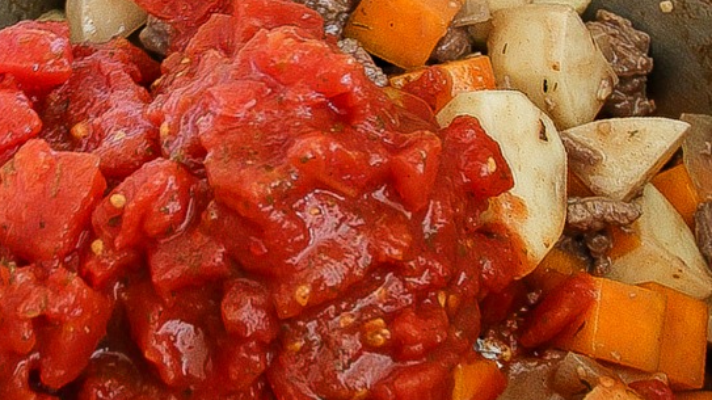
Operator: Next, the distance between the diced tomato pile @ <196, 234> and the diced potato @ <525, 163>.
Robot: They're about 8.9 centimetres apart.
